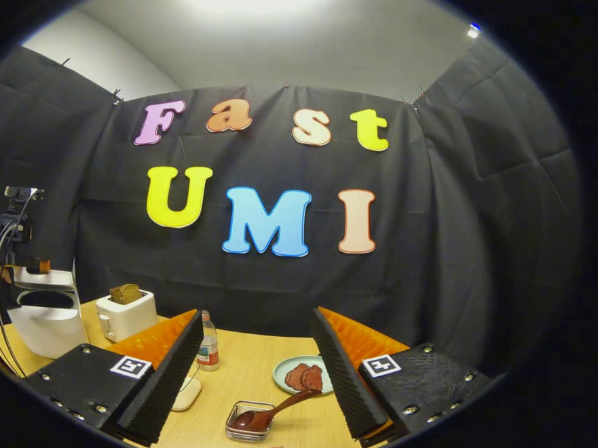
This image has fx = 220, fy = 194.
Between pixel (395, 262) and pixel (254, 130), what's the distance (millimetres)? 928
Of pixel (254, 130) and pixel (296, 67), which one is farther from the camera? pixel (296, 67)
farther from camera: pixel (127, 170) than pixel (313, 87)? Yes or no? No
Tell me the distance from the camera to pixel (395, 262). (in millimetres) 885
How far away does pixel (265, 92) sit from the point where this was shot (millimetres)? 957
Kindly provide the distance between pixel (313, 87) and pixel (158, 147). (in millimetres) 913
